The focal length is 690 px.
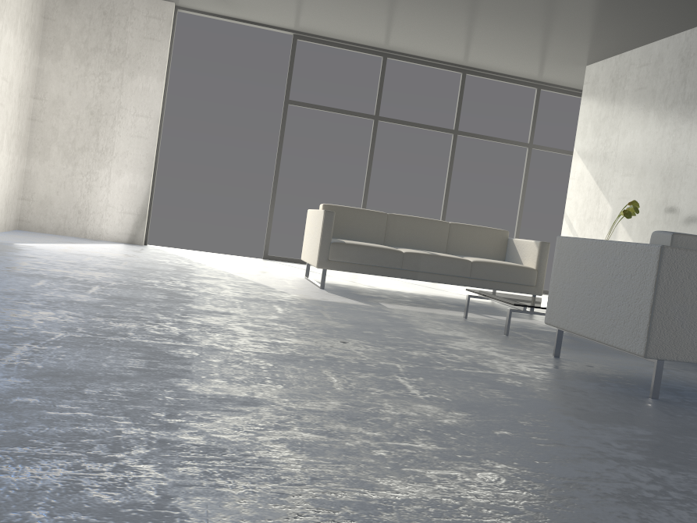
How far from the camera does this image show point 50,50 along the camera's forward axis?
6854 millimetres

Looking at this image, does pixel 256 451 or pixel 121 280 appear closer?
pixel 256 451

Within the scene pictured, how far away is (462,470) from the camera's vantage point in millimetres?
1532

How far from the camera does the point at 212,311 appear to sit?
3343 millimetres

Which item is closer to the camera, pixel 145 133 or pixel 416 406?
pixel 416 406

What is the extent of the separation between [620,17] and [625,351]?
3.79m

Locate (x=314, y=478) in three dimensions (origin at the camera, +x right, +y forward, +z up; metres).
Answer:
(-0.07, 1.37, -0.43)

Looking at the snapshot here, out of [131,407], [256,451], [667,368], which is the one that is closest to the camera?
[256,451]

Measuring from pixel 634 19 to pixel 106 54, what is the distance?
497cm

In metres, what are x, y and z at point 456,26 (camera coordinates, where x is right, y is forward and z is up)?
(1.01, 6.46, 2.22)

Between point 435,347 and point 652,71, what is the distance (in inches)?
166

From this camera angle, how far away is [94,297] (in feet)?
10.8

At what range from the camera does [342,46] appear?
7.62 metres

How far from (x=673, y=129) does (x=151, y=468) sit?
5551 mm

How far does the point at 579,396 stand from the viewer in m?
2.51

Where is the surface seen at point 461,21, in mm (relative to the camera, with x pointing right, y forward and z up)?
(1040, 6299, 2204)

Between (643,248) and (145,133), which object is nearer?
(643,248)

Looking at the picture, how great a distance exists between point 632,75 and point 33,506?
21.2 feet

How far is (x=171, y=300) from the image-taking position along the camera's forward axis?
3.52 metres

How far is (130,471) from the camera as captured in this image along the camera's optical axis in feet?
4.21

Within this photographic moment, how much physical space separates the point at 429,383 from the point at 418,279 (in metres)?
2.99

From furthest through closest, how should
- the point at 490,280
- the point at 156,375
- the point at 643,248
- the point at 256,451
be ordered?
the point at 490,280, the point at 643,248, the point at 156,375, the point at 256,451

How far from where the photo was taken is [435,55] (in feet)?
24.9
